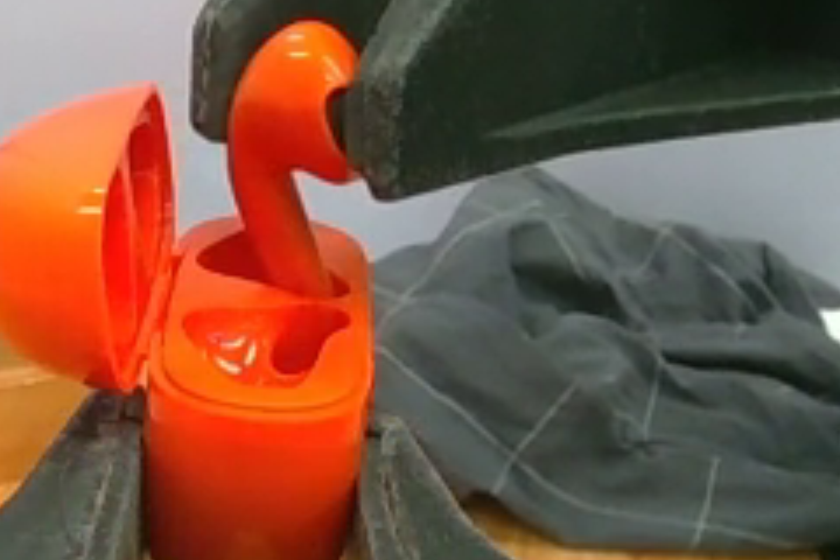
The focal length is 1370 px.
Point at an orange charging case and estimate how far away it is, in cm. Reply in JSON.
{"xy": [239, 327], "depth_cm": 12.7}
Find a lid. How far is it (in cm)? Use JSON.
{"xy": [68, 204], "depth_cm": 12.3}
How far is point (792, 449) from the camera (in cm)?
60.0
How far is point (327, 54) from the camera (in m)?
0.127
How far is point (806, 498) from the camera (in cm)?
57.7
